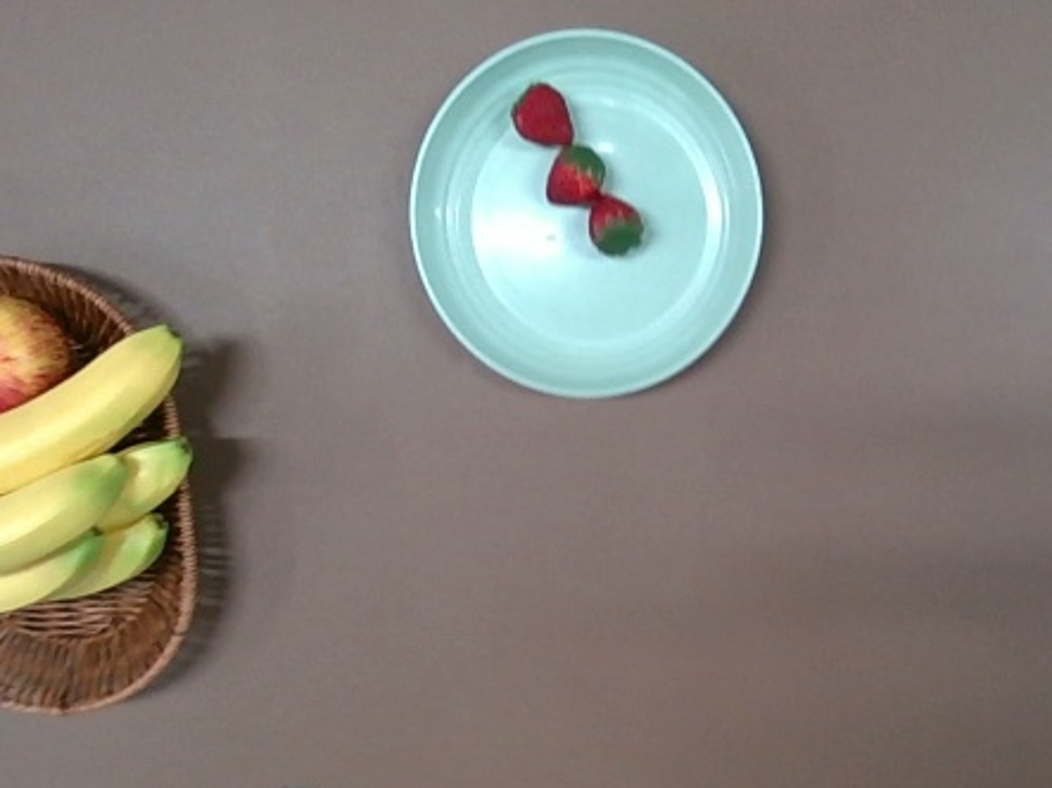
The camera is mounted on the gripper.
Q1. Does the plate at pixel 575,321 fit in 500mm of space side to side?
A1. Yes

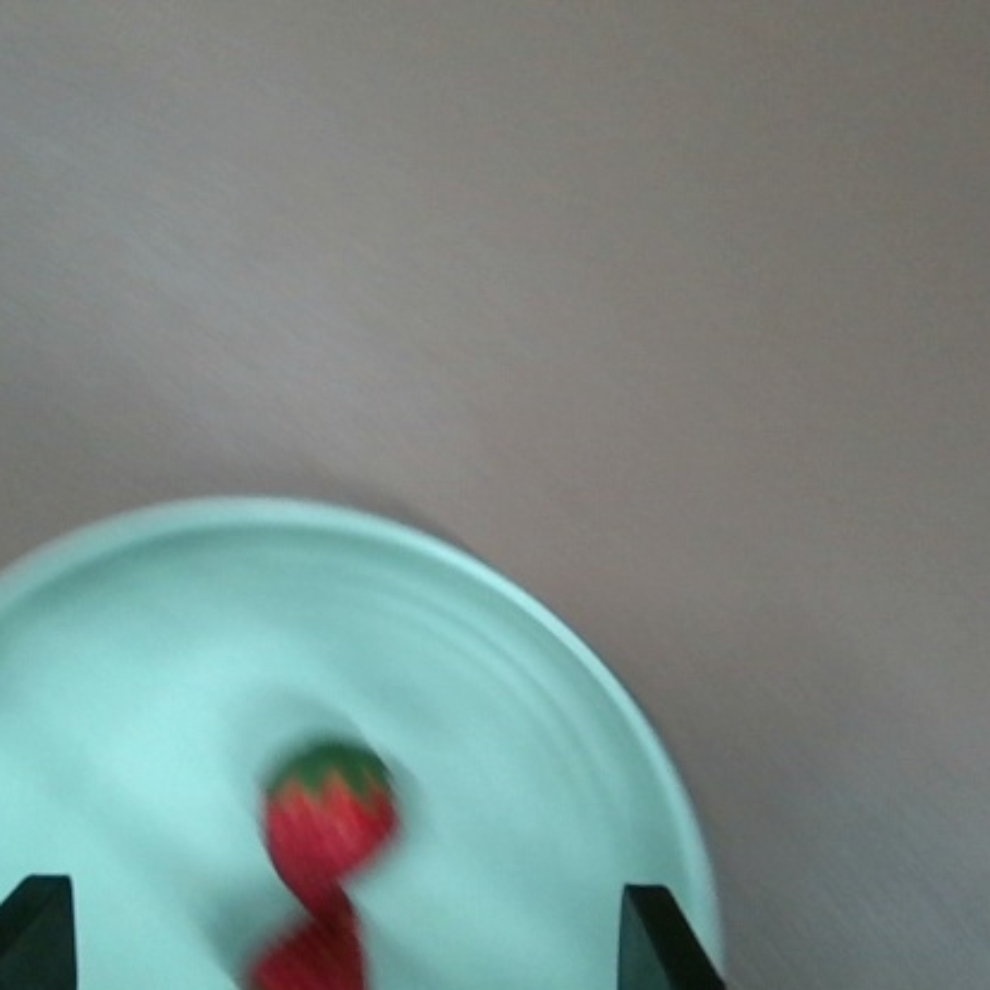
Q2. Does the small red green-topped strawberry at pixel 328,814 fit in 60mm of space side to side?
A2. Yes

